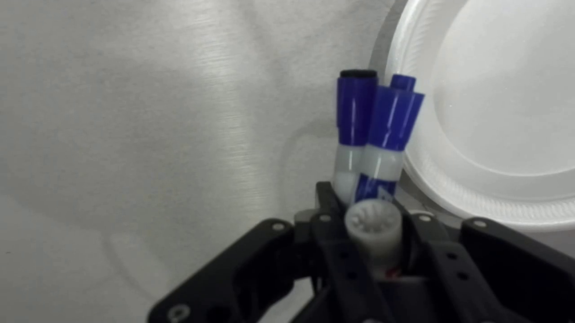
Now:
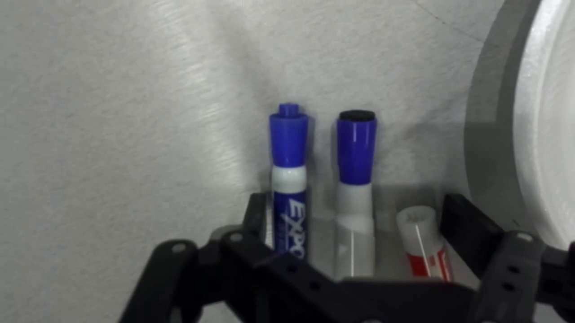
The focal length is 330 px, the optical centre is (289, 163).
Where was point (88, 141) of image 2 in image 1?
[104, 24]
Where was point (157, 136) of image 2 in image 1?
[156, 31]
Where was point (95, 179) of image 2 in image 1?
[107, 55]
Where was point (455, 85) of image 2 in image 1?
[367, 35]
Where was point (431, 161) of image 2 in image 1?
hidden
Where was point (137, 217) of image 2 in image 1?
[135, 89]
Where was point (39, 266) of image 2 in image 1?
[58, 113]
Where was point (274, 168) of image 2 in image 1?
moved
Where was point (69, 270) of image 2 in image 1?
[80, 120]
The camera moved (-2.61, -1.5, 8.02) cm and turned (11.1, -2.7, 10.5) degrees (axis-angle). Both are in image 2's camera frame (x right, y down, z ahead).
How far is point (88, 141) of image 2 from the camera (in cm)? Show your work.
Match in image 1: (104, 24)
Lens distortion: small
Corrected for the turn = (104, 24) rotated by (-11.1, 2.7, -10.5) degrees = (117, 128)
Shift in x = 117 - 88 = 29 px
Pixels from centre = 117 - 289 = -172 px
Depth = (focal length × move right - pixels from centre × move ahead) / shift = (330 × (-2.61) - (-172) × 8.02) / 29 = (-861.3 - (-1379.44)) / 29 = 518.14 / 29 = 17.9 cm
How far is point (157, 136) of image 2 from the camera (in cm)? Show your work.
Match in image 1: (156, 31)
Lens distortion: small
Corrected for the turn = (156, 31) rotated by (-11.1, 2.7, -10.5) degrees = (165, 125)
Shift in y = 125 - 136 = -11 px
Pixels from centre = 125 - 163 = -38 px
Depth = (focal length × move down - pixels from centre × move ahead) / shift = (330 × (-1.5) - (-38) × 8.02) / (-11) = (-495 - (-304.76)) / (-11) = -190.24 / (-11) = 17.3 cm
